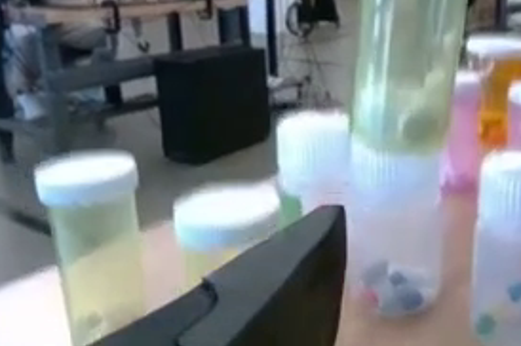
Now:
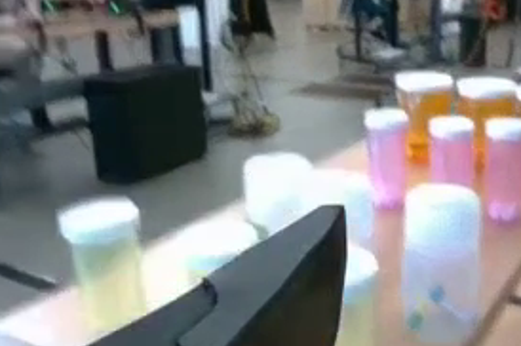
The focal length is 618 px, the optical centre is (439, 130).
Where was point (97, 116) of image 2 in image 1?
[165, 95]
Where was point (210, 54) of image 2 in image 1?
[275, 38]
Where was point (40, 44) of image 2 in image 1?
[115, 23]
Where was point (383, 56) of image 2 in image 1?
hidden
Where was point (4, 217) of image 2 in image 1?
hidden
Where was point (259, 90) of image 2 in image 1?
[322, 75]
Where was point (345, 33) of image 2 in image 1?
hidden
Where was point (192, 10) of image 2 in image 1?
out of view
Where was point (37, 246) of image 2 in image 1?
hidden
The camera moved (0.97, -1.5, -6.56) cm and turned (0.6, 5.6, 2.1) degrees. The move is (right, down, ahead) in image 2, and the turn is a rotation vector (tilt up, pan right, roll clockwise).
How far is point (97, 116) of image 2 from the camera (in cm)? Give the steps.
Match in image 1: (165, 95)
Lens distortion: small
Without the rotation = (165, 95) rotated by (-0.6, -5.6, -2.1) degrees = (88, 112)
Shift in x = 88 - 97 = -9 px, too small to triangulate
Estimated depth ~ 323.3 cm
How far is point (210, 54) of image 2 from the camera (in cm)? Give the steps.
Match in image 1: (275, 38)
Lens distortion: small
Without the rotation = (275, 38) rotated by (-0.6, -5.6, -2.1) degrees = (205, 49)
Shift in x = 205 - 210 = -5 px, too small to triangulate
Estimated depth ~ 467.5 cm
